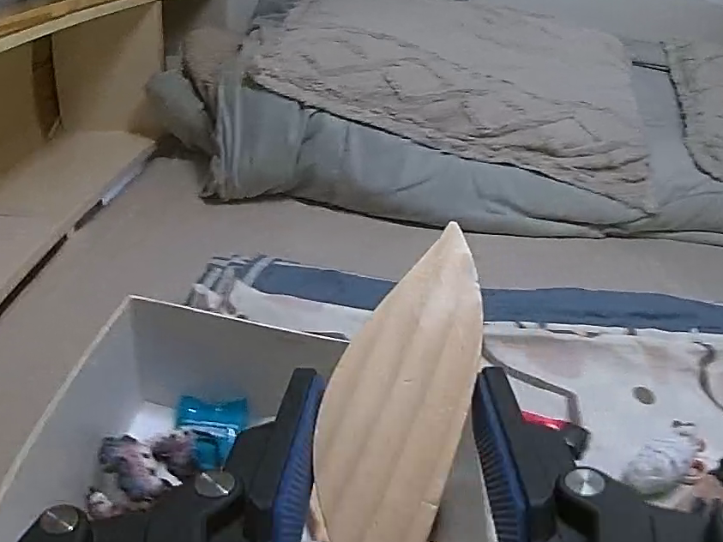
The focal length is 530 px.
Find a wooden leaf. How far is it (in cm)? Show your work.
Location: (396, 400)
Edge pixels: (325, 392), (459, 435)
Size in pixels = sqrt((459 - 325)**2 + (435 - 392)**2) = 141 px
Actual size ~ 3.1 cm
Distance from the camera = focal length * actual size / size in pixels = 530 * 3.1 / 141 = 11.7 cm
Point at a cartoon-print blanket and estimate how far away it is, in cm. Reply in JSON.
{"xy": [635, 381], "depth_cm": 50.0}
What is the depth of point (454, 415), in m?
0.111
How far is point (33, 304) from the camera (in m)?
0.498
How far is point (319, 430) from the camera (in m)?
0.108
